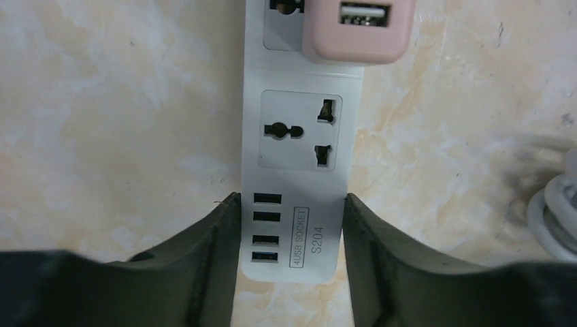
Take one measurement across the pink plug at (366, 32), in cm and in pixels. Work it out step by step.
Actual size ≈ 2.7 cm
Edges: (309, 32), (410, 32)
Size in pixels = 410 − 309 = 101 px
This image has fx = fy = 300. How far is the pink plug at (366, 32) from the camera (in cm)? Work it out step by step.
Distance from the camera = focal length × actual size ÷ size in pixels = 300 × 2.7 ÷ 101 = 8.0 cm
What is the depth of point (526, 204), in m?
0.174
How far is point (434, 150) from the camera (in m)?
0.162
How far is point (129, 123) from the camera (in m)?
0.153
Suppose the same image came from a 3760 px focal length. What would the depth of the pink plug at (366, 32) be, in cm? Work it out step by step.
Distance from the camera = focal length × actual size ÷ size in pixels = 3760 × 2.7 ÷ 101 = 100.5 cm
